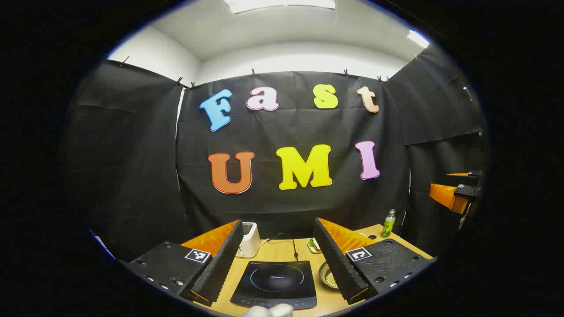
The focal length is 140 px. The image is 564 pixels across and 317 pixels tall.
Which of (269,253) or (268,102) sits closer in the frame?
(269,253)

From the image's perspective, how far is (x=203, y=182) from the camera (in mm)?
812

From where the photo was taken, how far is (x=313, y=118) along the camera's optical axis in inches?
35.02

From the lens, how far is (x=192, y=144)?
0.841m

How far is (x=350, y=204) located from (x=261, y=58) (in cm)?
160.8

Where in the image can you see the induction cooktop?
(276, 281)

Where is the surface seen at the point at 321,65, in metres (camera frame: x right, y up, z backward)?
(0.385, 1.002, -0.980)

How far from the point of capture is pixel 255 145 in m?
0.875

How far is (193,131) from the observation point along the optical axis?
856 mm

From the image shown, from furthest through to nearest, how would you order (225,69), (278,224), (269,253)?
1. (225,69)
2. (278,224)
3. (269,253)

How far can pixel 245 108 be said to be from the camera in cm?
90.1

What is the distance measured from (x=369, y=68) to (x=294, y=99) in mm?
1106

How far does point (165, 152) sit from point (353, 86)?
59.50 inches

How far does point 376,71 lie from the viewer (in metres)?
0.988

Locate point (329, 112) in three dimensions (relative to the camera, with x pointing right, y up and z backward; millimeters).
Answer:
(345, 380, -889)

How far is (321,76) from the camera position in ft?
3.024

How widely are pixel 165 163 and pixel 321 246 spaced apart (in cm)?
96.5

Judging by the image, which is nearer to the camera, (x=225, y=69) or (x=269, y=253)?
(x=269, y=253)
